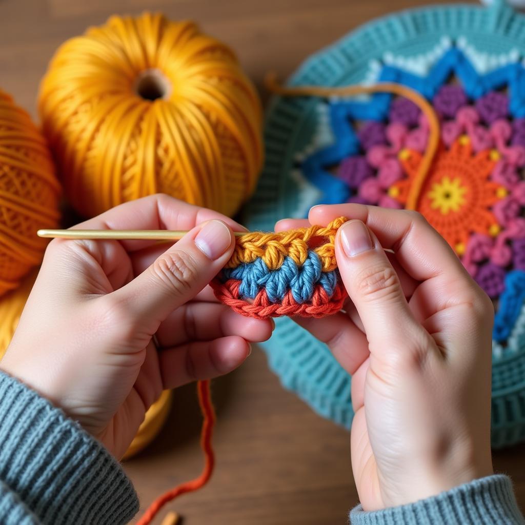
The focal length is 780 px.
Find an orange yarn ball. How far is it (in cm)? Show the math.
Position in the image: (150, 117)
Opposite edges: (42, 85), (261, 148)
Span in the image = √((261 − 42)² + (148 − 85)²) = 228 px
Actual span ≈ 11.4 cm
Depth = focal length × actual span ÷ span in the image = 780 × 11.4 ÷ 228 = 39.0 cm
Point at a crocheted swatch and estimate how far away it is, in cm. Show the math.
Position in the image: (283, 274)
Opposite edges: (211, 285), (336, 265)
Span in the image = √((336 − 211)² + (285 − 265)²) = 127 px
Actual span ≈ 5.1 cm
Depth = focal length × actual span ÷ span in the image = 780 × 5.1 ÷ 127 = 31.3 cm
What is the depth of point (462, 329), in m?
0.301
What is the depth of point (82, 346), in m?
0.295
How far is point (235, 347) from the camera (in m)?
0.348
